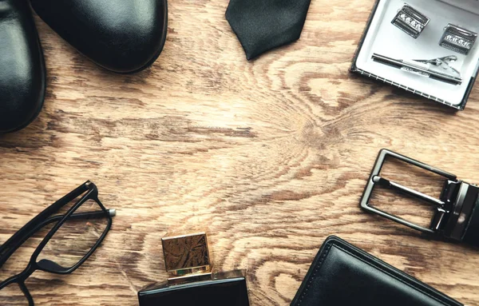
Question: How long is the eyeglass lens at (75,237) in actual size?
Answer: 5.2 centimetres

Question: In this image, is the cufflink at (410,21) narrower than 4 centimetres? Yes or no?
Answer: yes

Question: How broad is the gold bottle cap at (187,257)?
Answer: 2.9 centimetres

